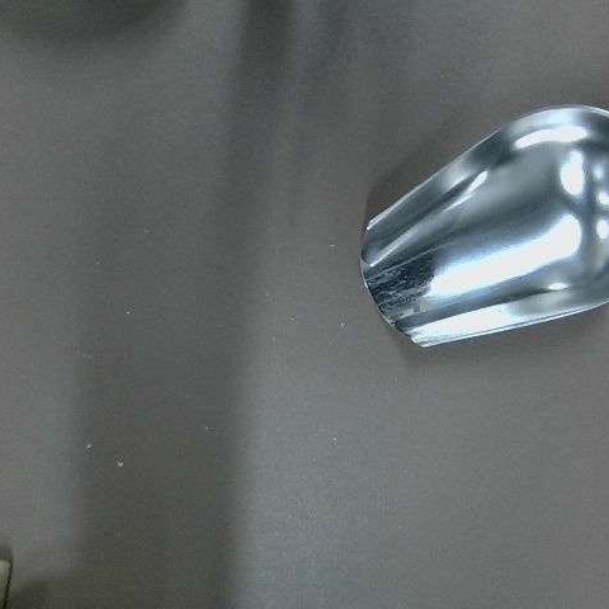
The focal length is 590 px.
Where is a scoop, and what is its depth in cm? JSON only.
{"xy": [514, 229], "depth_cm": 29.4}
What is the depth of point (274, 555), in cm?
32.4
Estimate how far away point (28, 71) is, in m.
0.30
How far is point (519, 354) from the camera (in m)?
0.32
